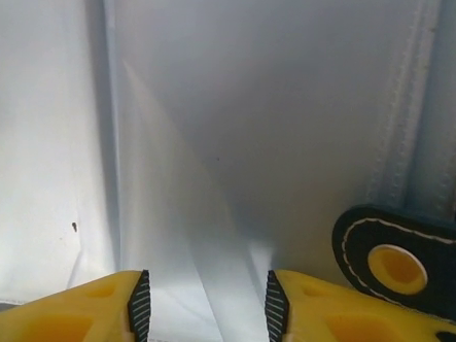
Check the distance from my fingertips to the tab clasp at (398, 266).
The Euclidean distance from the gripper fingertips to the tab clasp at (398, 266) is 4 cm.
